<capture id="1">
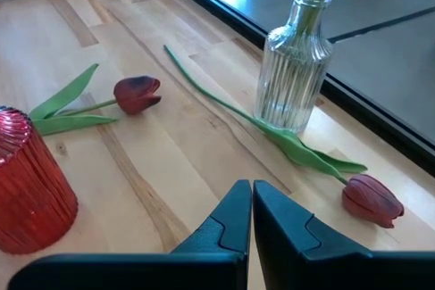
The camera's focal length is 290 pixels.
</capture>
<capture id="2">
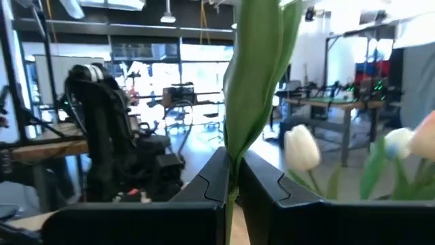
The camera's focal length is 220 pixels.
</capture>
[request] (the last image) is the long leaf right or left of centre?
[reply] Right
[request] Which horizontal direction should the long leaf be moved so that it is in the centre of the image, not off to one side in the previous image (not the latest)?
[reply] Left
